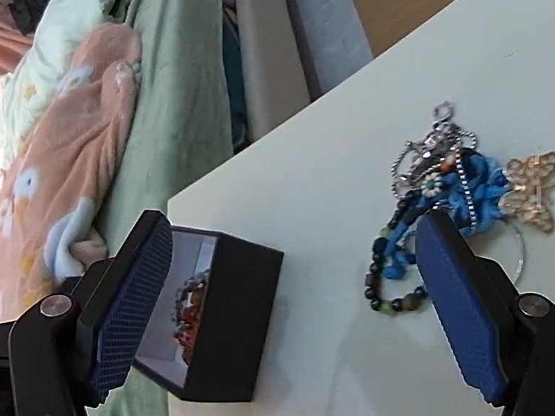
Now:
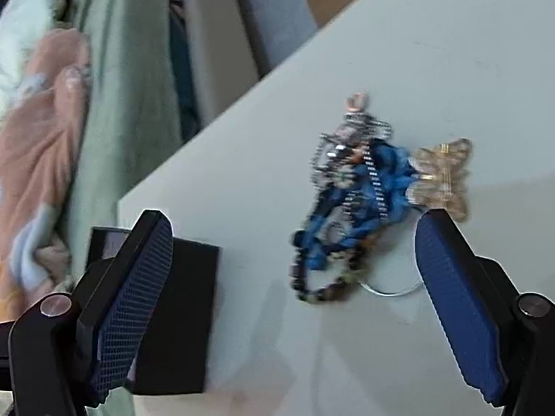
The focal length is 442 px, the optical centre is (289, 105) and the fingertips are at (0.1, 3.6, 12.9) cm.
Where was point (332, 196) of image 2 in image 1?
[416, 205]
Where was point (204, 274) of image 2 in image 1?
[267, 278]
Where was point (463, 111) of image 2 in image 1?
[549, 124]
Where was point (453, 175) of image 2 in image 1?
[542, 187]
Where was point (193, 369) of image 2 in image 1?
[244, 377]
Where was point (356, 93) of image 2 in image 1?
[441, 103]
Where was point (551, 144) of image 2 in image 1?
out of view
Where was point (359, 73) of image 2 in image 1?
[443, 83]
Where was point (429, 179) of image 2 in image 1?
[520, 190]
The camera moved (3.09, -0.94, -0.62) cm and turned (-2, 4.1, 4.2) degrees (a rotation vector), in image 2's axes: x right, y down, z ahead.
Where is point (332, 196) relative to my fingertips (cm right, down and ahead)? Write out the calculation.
Match in image 1: (416, 205)
Lens distortion: too large to triangulate
Depth ≈ 24.5 cm
Right of the camera ≈ 2.4 cm
Down from the camera ≈ 5.2 cm
Offset = (right, down, depth) - fingertips = (2.4, 5.2, 24.5) - (0.1, 3.6, 12.9) = (2.3, 1.6, 11.6) cm
Between the fingers? no
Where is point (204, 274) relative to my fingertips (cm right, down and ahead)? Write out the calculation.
Match in image 1: (267, 278)
Lens distortion: too large to triangulate
Depth ≈ 29.0 cm
Right of the camera ≈ -6.0 cm
Down from the camera ≈ 11.8 cm
Offset = (right, down, depth) - fingertips = (-6.0, 11.8, 29.0) - (0.1, 3.6, 12.9) = (-6.1, 8.2, 16.1) cm
Between the fingers? no
